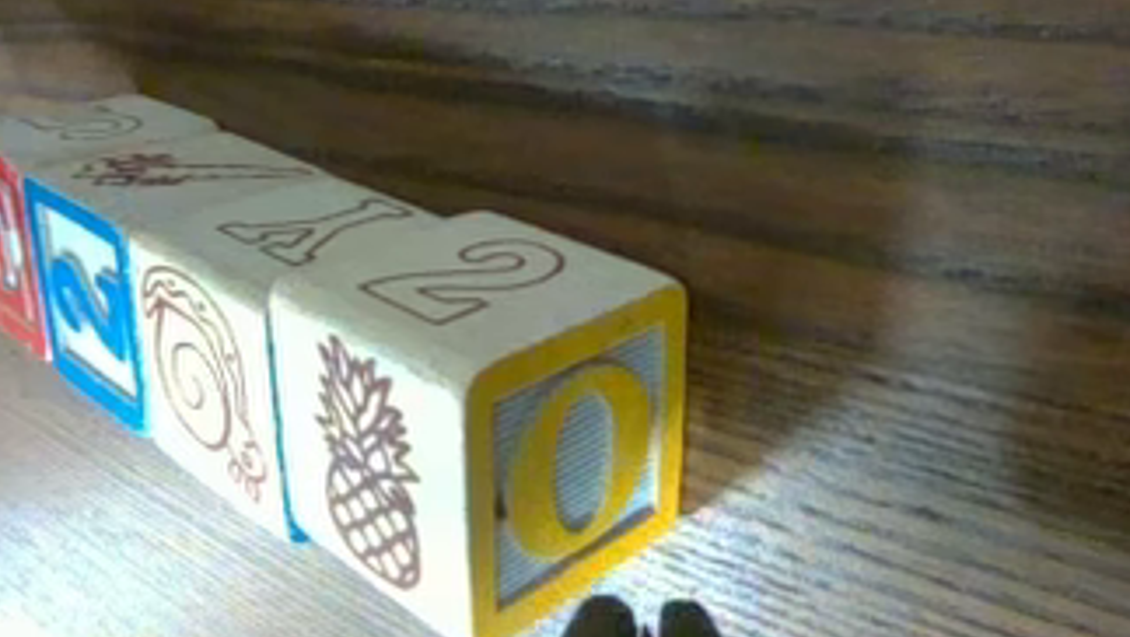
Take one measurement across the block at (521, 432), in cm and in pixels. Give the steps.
True span ≈ 4.0 cm
Opposite edges: (288, 432), (680, 432)
Span in pixels = 680 - 288 = 392 px
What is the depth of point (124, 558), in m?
0.25
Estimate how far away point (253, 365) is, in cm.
11.7
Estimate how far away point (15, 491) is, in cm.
29.5
